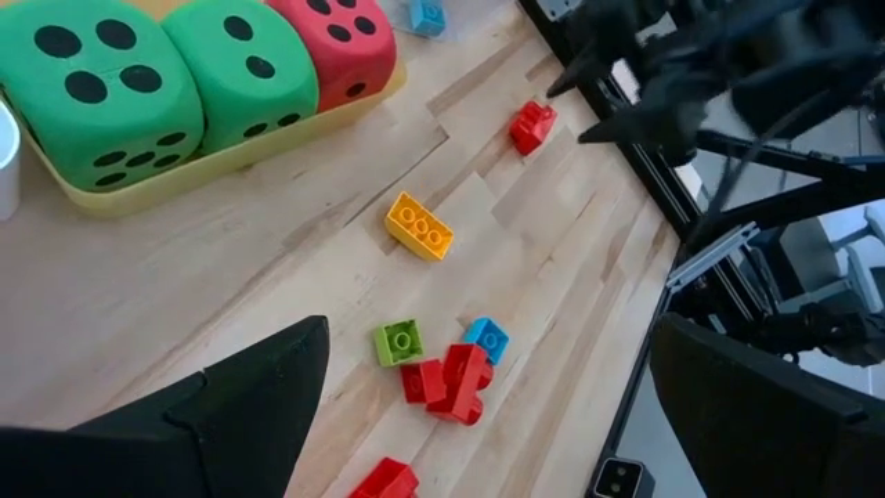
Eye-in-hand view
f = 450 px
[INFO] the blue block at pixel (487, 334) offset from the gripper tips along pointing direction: 26.2 cm
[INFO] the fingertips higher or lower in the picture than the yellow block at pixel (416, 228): lower
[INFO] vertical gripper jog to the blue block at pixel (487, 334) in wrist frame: 15.3 cm down
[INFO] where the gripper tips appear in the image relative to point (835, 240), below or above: below
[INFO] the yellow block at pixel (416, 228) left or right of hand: left
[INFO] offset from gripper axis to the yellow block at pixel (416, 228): 3.7 cm left and 5.8 cm down
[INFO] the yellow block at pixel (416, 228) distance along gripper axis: 27.9 cm
